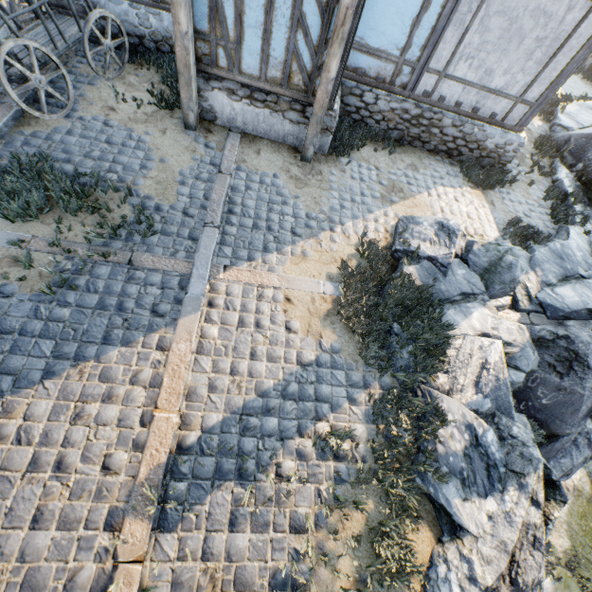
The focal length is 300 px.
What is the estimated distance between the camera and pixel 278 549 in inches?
135

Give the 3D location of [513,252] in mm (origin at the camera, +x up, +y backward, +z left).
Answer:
(879, -6079, -4400)

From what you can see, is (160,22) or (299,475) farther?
(160,22)

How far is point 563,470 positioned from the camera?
799 cm

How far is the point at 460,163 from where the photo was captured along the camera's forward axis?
324 inches

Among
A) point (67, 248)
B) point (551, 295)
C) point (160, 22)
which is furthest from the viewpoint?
point (160, 22)

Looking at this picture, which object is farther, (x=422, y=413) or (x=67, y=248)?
(x=67, y=248)

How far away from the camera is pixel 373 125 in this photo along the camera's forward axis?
25.8ft

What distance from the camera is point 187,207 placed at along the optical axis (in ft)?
18.3

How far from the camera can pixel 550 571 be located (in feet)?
35.7

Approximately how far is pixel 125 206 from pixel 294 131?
13.0ft

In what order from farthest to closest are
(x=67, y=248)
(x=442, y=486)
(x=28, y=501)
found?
(x=67, y=248), (x=442, y=486), (x=28, y=501)

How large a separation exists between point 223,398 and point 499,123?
9.06 metres

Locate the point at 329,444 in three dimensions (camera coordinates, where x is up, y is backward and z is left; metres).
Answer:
(-1.86, -3.78, -0.42)

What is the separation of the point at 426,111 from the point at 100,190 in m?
7.46

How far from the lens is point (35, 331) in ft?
13.2

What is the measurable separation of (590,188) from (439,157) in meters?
4.40

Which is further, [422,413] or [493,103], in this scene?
[493,103]

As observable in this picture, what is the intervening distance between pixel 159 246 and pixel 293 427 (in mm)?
3552

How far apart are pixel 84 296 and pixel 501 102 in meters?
9.66

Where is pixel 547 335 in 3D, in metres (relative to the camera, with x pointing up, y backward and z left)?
(-0.78, -5.89, -4.93)

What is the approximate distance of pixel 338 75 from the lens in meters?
5.82

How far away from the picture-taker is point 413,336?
4958 millimetres
